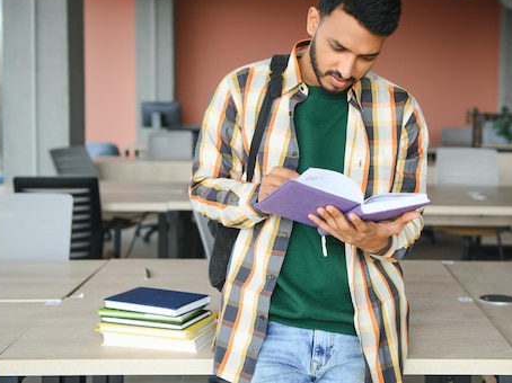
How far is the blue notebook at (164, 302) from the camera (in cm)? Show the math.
Endpoints: (111, 296), (202, 307)
True size ≈ 22.8 cm
Apparent size = √((202 - 111)² + (307 - 296)²) = 92 px
Focal length ≈ 730 px
Distance from the camera = focal length · true size / apparent size = 730 · 22.8 / 92 = 180.9 cm
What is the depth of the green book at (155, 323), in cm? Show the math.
Endpoints: (100, 318), (209, 316)
True size ≈ 26.9 cm
Apparent size = √((209 - 100)² + (318 - 316)²) = 109 px
Distance from the camera = focal length · true size / apparent size = 730 · 26.9 / 109 = 180.2 cm
